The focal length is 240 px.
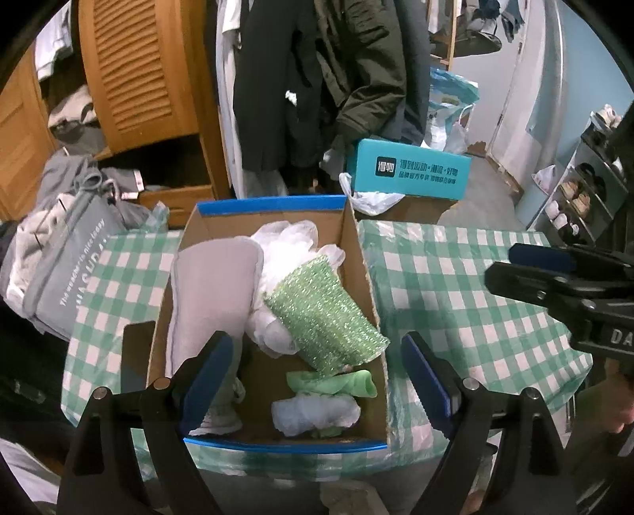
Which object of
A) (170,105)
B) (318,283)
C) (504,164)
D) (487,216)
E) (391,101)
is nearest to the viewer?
(318,283)

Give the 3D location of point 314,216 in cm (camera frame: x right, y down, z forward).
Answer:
(-0.2, -7.4, 35.1)

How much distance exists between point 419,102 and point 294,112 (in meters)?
0.31

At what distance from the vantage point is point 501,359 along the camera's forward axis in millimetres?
301

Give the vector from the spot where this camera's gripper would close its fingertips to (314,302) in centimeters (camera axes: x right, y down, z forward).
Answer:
(-0.1, -0.5, 7.3)

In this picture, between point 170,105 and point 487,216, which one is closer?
point 170,105

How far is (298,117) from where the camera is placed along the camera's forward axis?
52.1 cm

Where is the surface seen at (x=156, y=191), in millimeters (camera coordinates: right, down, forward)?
(-614, -291, 759)

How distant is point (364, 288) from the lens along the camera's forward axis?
256 millimetres

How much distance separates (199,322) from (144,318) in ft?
0.78

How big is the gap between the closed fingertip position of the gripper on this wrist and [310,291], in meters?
0.07

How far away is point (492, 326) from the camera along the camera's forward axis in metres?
0.34

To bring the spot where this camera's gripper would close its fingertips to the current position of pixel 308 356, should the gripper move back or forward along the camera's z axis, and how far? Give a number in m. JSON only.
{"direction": "forward", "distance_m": 0.095}

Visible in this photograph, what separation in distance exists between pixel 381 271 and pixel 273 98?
46.0cm

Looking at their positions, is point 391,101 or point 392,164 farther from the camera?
point 392,164

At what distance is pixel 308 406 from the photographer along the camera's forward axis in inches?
8.74

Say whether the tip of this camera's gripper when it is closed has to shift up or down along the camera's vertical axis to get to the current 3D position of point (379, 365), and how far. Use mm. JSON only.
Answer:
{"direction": "down", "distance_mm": 54}

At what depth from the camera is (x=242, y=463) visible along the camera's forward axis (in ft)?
0.70

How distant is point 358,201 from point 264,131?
29.4cm

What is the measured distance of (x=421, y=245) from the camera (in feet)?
1.38

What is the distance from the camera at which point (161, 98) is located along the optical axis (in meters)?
0.46

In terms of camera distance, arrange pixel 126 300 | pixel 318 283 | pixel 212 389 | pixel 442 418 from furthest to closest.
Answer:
pixel 126 300
pixel 318 283
pixel 212 389
pixel 442 418

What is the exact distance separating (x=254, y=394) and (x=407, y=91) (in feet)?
2.30

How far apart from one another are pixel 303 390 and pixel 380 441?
11.4cm

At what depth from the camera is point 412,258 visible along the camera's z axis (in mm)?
404

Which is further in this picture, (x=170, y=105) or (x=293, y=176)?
(x=293, y=176)

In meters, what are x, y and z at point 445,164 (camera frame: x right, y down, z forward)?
(0.349, -0.277, 0.545)
